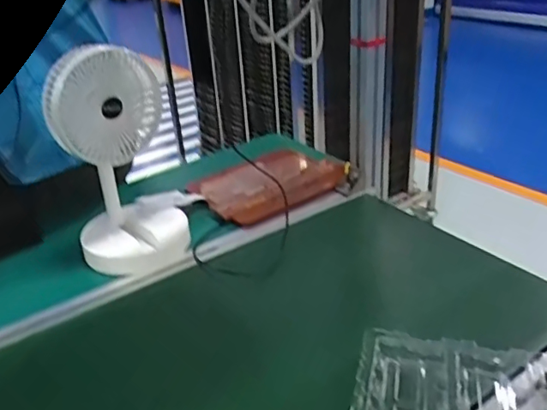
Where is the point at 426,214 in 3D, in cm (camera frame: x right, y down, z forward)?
(64.0, 3.8, 228.0)

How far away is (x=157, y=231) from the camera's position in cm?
83.6

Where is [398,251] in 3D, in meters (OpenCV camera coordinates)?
(0.213, 0.080, 0.930)

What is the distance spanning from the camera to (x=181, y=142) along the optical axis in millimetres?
2415

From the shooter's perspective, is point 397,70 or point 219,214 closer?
point 219,214

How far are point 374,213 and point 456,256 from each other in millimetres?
152

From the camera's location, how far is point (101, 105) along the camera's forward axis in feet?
2.447

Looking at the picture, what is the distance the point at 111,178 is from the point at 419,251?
0.509 metres

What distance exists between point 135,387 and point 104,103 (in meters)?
0.374

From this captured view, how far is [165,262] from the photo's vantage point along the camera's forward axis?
2.631 ft

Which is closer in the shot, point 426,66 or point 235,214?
point 235,214

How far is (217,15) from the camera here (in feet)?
5.833

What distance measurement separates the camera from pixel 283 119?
1.751 m

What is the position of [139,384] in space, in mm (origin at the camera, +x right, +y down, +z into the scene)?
(-160, 214, 648)

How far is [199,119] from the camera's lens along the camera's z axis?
7.870 feet

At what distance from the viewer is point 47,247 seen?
37.28 inches

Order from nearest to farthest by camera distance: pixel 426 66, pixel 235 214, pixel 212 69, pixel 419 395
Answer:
pixel 419 395 < pixel 235 214 < pixel 426 66 < pixel 212 69

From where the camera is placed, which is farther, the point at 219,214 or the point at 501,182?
the point at 501,182

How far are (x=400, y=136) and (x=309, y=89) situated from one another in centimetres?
44.1

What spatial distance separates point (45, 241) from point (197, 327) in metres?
0.393

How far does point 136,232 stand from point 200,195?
159 millimetres

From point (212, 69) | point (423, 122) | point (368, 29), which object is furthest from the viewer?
point (212, 69)

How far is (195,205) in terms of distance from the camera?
928 mm
